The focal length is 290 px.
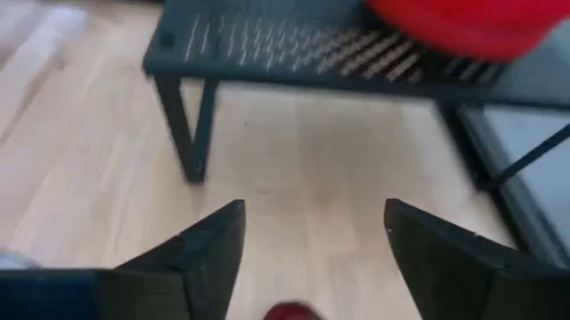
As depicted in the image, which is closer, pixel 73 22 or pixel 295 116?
pixel 295 116

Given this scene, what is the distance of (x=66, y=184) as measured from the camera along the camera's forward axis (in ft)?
0.82

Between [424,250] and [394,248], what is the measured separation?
18 millimetres

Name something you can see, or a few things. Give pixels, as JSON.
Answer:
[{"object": "dark-red ball", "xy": [289, 312]}]

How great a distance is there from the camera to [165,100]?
18.2 cm

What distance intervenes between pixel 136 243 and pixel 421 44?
26.5 centimetres

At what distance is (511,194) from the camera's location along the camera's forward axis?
0.29m

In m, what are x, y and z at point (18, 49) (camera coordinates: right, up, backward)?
(-0.315, 0.132, -0.334)

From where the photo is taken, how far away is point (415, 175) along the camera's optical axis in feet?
1.04

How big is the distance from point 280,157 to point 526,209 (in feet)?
0.84

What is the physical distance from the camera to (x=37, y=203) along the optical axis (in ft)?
0.78

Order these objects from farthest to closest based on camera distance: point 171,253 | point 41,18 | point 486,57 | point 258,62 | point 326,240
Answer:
1. point 41,18
2. point 326,240
3. point 486,57
4. point 258,62
5. point 171,253

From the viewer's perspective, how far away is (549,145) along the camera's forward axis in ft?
0.79

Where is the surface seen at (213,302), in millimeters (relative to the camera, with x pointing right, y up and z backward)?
(-19, -37, -74)

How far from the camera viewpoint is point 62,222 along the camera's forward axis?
0.23m

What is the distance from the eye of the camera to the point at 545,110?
19.9 cm

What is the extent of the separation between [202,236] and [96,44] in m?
0.40

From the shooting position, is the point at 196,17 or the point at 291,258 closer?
the point at 196,17
